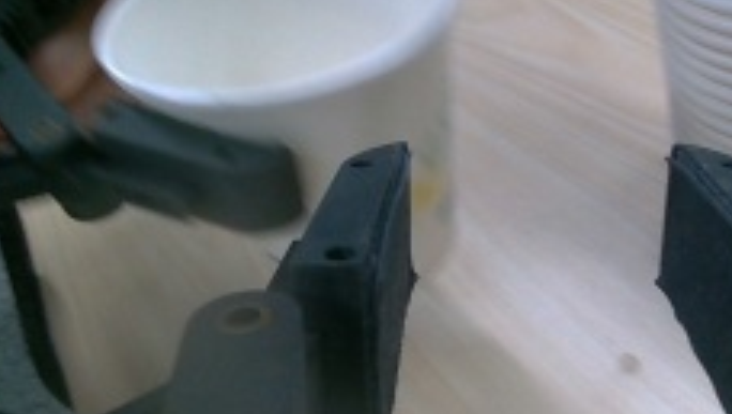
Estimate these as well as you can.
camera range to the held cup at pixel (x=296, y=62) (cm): 17.6
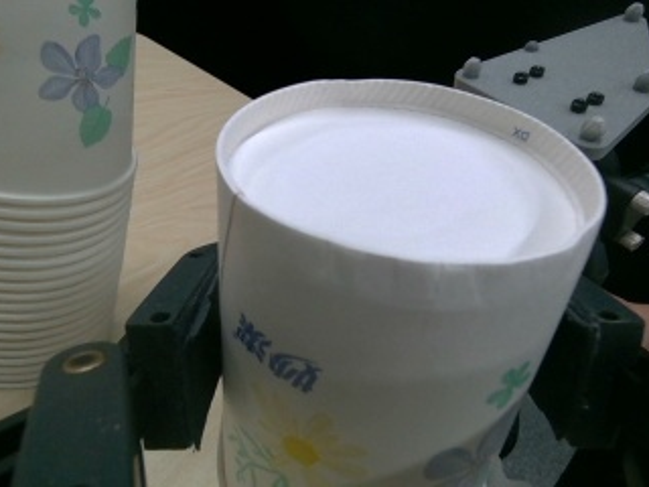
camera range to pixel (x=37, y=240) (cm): 14.5
